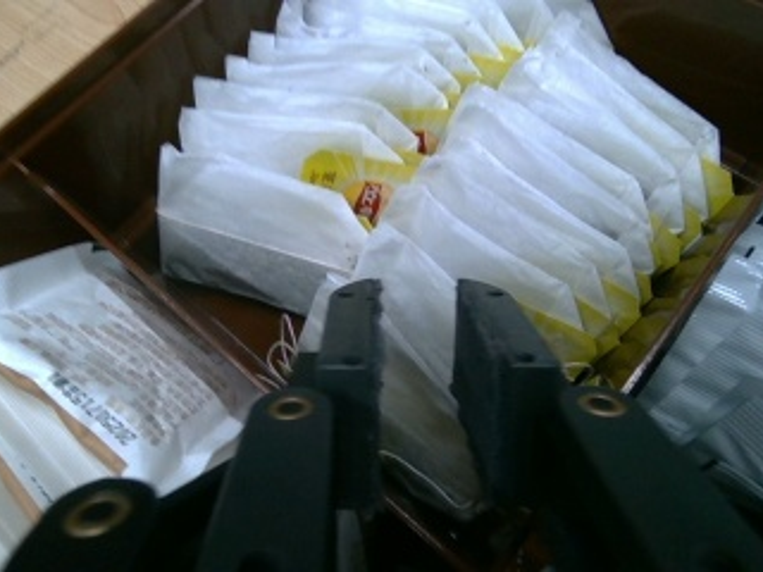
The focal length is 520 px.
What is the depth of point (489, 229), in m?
0.119
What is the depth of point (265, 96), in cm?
13.4
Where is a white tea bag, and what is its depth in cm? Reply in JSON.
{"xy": [263, 253], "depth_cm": 13.5}
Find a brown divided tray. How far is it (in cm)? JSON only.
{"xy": [759, 60], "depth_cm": 11.4}
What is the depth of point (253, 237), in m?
0.134
